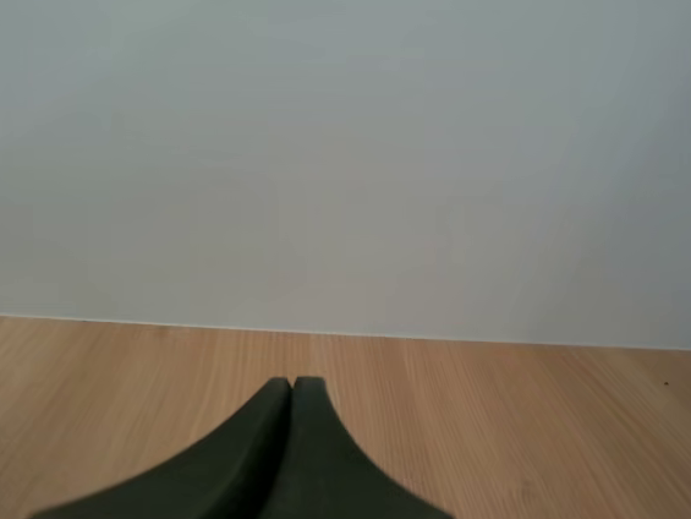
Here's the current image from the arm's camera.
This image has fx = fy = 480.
What's the 3D distance the point at (494,304) to the point at (344,397)? [inches] Answer in JSON. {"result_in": 7}
what's the real distance the point at (416,242) to the point at (576,486)
[inches] Answer in JSON. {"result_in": 8}
closer to camera: the point at (411,384) or the point at (648,309)? Answer in JSON. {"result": "point at (411,384)"}
How far is it from the point at (648,309) over to the point at (548,132)? [inches] Answer in JSON. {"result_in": 9}
what is distance of the point at (416,242) to the camera
[inches] Answer in JSON. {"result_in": 16}
Tell me if the point at (344,397) is beyond 5.9 inches from the camera. Answer in JSON. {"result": true}
